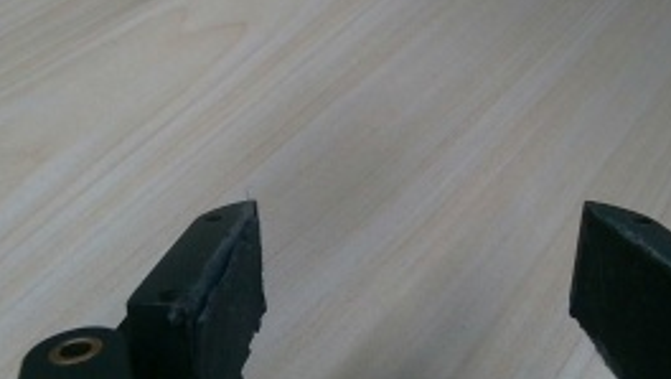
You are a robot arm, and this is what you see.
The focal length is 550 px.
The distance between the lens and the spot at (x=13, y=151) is 7 in.
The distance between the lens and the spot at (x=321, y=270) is 6 in.
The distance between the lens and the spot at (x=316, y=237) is 6 in.
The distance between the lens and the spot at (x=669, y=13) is 8 in.
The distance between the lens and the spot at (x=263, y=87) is 7 in.
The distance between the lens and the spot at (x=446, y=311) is 6 in.
